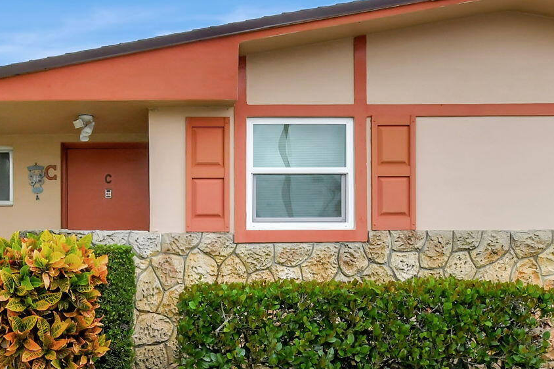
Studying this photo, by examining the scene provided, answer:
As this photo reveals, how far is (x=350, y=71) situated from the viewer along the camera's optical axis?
7.66 m

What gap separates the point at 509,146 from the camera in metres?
7.92

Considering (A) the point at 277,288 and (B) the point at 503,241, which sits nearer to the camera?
(A) the point at 277,288

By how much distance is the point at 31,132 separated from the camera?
28.5ft

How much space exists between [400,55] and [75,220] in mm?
4489

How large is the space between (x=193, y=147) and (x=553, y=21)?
416 centimetres

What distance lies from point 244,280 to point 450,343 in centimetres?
208

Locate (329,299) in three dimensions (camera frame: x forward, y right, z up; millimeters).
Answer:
(6111, 438, -1009)

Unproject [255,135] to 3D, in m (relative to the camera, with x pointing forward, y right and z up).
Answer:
(7.46, -0.26, 0.52)

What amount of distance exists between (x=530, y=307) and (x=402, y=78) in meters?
2.73

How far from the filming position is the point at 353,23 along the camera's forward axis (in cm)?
724

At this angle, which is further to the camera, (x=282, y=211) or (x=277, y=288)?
(x=282, y=211)

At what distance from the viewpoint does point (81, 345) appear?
5370mm

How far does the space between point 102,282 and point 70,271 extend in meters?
0.38

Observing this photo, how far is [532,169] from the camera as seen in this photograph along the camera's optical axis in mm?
7924

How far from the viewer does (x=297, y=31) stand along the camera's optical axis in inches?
279

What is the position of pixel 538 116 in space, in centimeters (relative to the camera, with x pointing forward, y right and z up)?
(798, 275, 71)

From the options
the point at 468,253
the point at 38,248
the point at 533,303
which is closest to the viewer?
the point at 38,248

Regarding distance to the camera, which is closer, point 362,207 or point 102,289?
point 102,289

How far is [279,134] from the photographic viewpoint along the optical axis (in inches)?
296

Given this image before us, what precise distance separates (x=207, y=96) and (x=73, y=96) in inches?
52.9

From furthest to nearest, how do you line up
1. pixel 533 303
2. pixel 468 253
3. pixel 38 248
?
1. pixel 468 253
2. pixel 533 303
3. pixel 38 248

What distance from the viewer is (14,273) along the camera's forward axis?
516 centimetres
